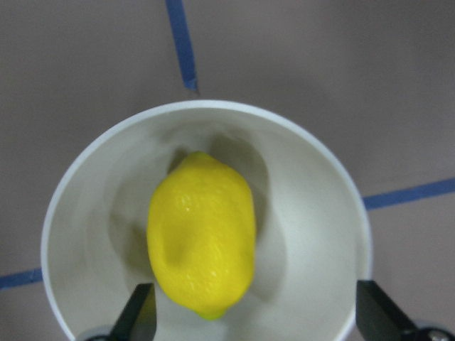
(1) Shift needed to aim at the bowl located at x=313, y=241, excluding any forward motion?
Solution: For a straight-on approach to the bowl located at x=313, y=241, shift the end effector 4 centimeters right and 1 centimeter up.
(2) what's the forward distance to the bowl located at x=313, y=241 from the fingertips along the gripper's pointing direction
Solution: For the fingertips to be even with the bowl located at x=313, y=241, the arm must advance 4 centimeters.
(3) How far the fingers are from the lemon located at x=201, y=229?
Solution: Right now, the lemon located at x=201, y=229 is 4 centimeters from the gripper tips.
